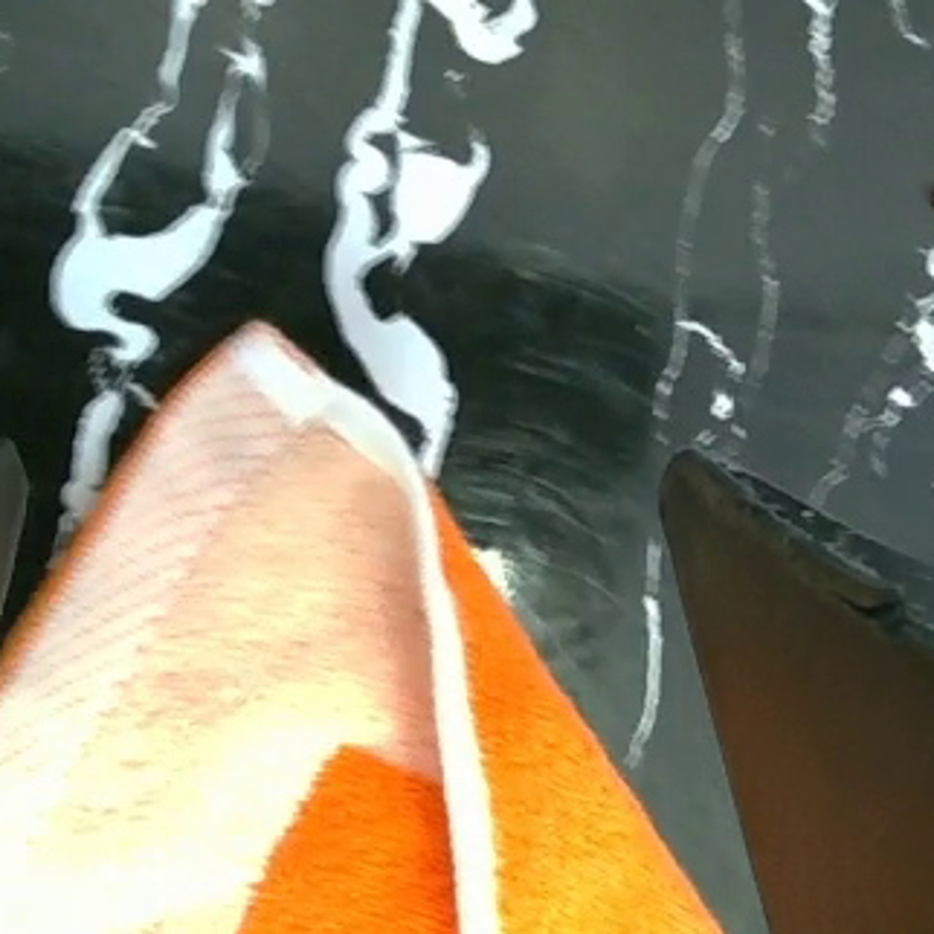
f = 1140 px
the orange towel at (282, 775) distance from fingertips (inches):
2
